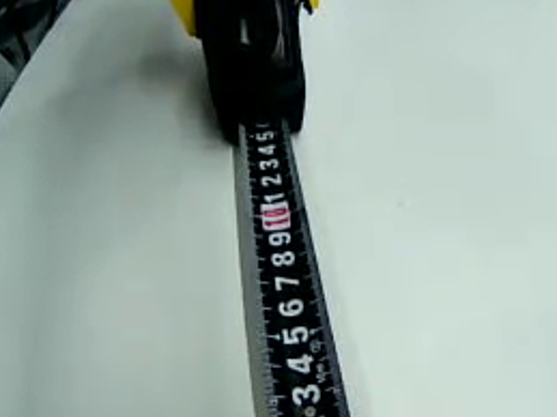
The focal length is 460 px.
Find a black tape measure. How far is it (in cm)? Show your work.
Position in the image: (297, 375)
Opposite edges: (249, 323), (325, 306)
Apparent size = √((325 − 249)² + (323 − 306)²) = 78 px
Actual size ≈ 2.5 cm
Distance = focal length × actual size ÷ apparent size = 460 × 2.5 ÷ 78 = 14.7 cm
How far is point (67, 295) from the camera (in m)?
0.169
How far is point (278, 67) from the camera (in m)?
0.187
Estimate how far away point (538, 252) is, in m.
0.170
